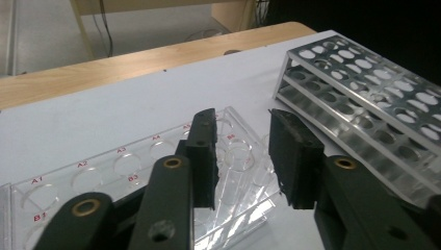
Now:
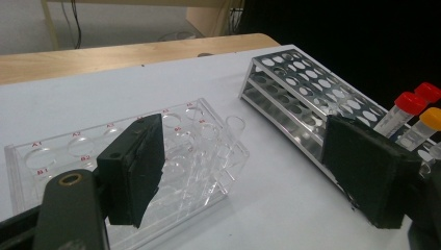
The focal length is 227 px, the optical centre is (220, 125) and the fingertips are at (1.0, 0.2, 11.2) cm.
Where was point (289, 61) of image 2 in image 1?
[333, 51]
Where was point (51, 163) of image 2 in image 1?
[53, 201]
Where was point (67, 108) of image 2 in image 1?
[87, 124]
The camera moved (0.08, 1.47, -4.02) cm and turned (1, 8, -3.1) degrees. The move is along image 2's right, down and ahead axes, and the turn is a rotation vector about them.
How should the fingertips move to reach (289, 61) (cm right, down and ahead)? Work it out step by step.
Match in image 1: (333, 51)
Lens distortion: small
Corrected for the turn = (333, 51) rotated by (-1, -8, 3.1) degrees = (299, 64)
Disparity in x = 299 − 289 = 10 px
Pixels from centre = 299 − 220 = 79 px
Depth = (focal length × move right − pixels from centre × move ahead) / disparity = (227 × 0.08 − 79 × (-4.02)) / 10 = (18.16 − (-317.58)) / 10 = 335.74 / 10 = 33.6 cm
Right of the camera = (x − centre x) × depth / focal length = (289 − 220) × 33.6 / 227 = 10.2 cm
Down from the camera = (y − centre y) × depth / focal length = (61 − 125) × 33.6 / 227 = -9.5 cm
From the fingertips = (right, down, depth) − fingertips = (10.2, -9.5, 33.6) − (1.0, 0.2, 11.2) = (9.2, -9.7, 22.4) cm
Would closing now pinch that exact spot? no
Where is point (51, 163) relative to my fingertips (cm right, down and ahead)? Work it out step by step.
Match in image 1: (53, 201)
Lens distortion: small
Corrected for the turn = (53, 201) rotated by (-1, -8, 3.1) degrees = (-8, 204)
Disparity in x = -8 − 51 = -59 px
Pixels from centre = -8 − 220 = -228 px
Depth = (focal length × move right − pixels from centre × move ahead) / disparity = (227 × 0.08 − (-228) × (-4.02)) / (-59) = (18.16 − 916.56) / (-59) = -898.4 / (-59) = 15.2 cm
Right of the camera ≈ -11.5 cm
Down from the camera ≈ 2.6 cm
From the fingertips = (right, down, depth) − fingertips = (-11.5, 2.6, 15.2) − (1.0, 0.2, 11.2) = (-12.5, 2.4, 4.0) cm
Would closing now pinch that exact spot? no
